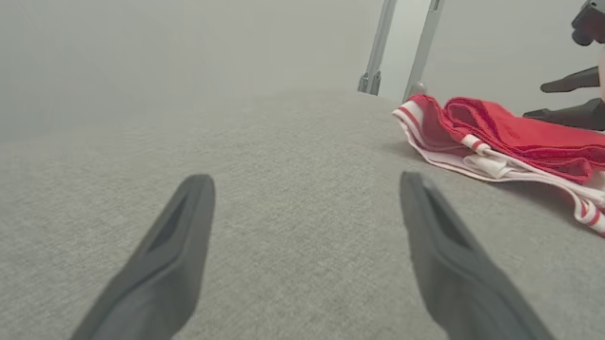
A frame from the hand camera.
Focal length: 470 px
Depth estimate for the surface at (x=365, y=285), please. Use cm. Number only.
19

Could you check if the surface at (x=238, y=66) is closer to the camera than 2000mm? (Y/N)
Y

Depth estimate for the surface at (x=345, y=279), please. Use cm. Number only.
19

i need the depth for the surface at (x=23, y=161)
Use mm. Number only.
244

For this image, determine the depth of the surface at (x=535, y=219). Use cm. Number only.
28

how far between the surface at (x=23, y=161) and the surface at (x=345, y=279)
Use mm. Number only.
178

